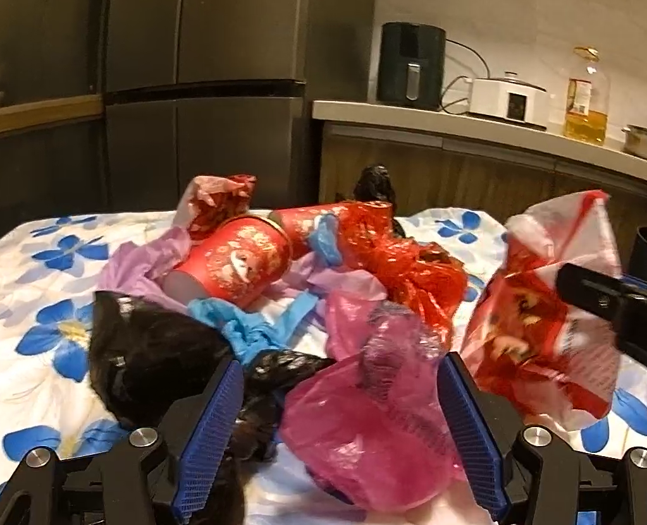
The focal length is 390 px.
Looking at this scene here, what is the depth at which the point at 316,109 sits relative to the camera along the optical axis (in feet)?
3.100

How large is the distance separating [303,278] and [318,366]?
117 millimetres

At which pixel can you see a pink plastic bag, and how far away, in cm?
(371, 434), 13.2 cm

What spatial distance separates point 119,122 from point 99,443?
1.180 metres

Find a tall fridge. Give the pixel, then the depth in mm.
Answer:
(232, 55), 841 mm

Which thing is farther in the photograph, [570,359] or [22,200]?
[22,200]

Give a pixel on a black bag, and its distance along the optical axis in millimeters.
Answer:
(156, 358), 136 millimeters

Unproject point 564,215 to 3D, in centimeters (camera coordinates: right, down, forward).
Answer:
(10.9, -2.2, 14.9)

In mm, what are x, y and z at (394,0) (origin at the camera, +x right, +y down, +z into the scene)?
(265, -1024, 1230)

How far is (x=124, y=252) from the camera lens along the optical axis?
10.26 inches

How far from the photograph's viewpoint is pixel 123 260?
0.254m

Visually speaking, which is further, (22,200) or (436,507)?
(22,200)

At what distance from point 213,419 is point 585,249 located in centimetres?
15.3

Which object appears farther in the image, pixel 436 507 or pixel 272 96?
pixel 272 96

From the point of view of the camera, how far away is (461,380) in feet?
0.322

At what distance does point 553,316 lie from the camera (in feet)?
0.475

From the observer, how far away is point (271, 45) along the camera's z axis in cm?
80.4

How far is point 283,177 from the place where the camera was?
0.925 meters

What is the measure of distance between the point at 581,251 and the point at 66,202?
1399 millimetres

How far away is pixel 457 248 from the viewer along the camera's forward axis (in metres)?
0.488
